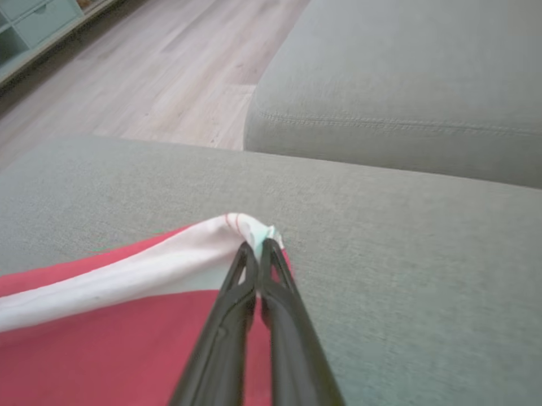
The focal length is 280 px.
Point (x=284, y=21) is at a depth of 141.1 centimetres.
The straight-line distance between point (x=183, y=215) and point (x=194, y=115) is 91.3 centimetres.
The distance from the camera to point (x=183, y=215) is 24.2 centimetres.
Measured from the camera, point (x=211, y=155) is 29.8 centimetres away.
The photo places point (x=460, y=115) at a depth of 31.4 centimetres.
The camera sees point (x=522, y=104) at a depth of 29.8 centimetres.
